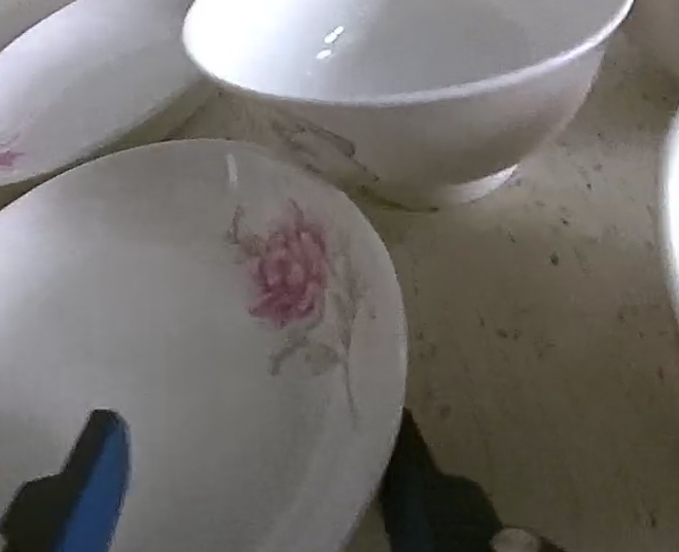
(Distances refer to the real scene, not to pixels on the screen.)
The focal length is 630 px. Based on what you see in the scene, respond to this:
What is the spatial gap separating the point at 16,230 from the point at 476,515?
0.159 meters

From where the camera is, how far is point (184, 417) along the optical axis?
147 mm

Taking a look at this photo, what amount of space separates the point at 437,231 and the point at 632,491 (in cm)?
8.3

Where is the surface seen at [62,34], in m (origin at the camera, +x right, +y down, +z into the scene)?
(-0.137, -0.124, 0.279)

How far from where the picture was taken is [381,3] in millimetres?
190

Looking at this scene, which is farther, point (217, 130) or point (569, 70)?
point (217, 130)

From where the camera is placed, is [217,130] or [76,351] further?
[217,130]

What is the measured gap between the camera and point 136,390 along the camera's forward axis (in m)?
0.156

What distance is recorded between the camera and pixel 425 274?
0.157m

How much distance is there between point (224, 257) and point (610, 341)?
0.331ft

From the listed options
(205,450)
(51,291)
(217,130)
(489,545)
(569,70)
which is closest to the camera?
(489,545)

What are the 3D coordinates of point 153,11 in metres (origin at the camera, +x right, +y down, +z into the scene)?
(-0.089, -0.132, 0.284)

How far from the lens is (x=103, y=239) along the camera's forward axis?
0.180 metres

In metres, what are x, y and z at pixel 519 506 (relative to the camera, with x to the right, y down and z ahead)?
(0.037, 0.046, 0.117)

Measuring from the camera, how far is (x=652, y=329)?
13.5 centimetres

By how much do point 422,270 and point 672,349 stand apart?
0.066 meters

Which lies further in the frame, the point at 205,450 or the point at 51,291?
the point at 51,291

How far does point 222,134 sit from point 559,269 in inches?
5.01

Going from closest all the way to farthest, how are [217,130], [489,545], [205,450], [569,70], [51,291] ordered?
1. [489,545]
2. [569,70]
3. [205,450]
4. [51,291]
5. [217,130]

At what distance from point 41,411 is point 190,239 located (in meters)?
0.065

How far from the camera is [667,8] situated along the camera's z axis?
0.144m

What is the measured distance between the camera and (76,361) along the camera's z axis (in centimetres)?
16.4

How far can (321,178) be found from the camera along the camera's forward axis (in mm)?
150
